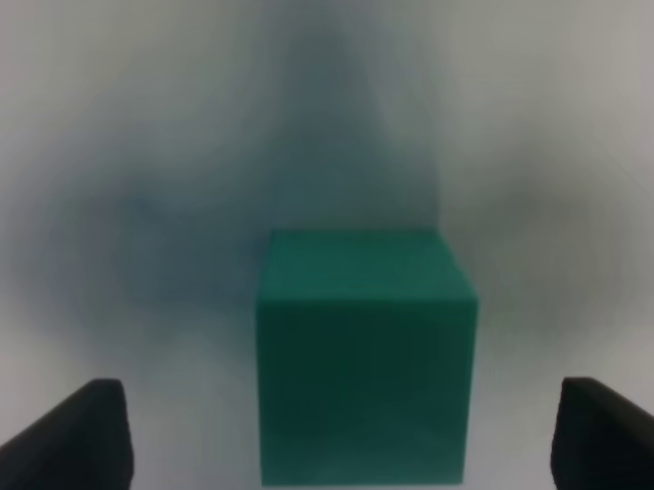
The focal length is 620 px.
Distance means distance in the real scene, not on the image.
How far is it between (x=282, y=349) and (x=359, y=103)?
6.0 centimetres

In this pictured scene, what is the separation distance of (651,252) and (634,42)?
50 millimetres

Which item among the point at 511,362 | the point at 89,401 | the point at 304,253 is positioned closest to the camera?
the point at 89,401

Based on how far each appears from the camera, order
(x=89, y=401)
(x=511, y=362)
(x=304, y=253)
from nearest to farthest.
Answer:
(x=89, y=401)
(x=304, y=253)
(x=511, y=362)

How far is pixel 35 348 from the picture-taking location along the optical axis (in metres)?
0.162

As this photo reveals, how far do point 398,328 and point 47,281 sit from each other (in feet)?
0.303

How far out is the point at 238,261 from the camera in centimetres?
15.5

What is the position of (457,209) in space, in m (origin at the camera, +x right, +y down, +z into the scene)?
(0.032, -0.008, 0.150)

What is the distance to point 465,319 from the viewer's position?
0.380ft

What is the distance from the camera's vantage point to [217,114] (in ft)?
0.473

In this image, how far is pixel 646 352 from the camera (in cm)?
16.1

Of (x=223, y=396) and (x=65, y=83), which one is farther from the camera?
(x=223, y=396)

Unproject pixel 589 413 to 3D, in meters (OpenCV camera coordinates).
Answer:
(0.046, 0.030, 0.110)

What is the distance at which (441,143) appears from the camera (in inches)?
5.72

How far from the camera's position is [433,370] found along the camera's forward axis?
119mm

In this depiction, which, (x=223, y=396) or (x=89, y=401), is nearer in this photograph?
(x=89, y=401)

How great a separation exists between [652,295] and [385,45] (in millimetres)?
90

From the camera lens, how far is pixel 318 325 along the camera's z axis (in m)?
0.117

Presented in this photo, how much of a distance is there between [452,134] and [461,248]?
0.093 feet

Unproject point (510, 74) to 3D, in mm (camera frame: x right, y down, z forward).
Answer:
(41, -38, 140)

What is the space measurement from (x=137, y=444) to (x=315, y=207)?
8.2cm

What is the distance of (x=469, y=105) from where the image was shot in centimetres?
14.3
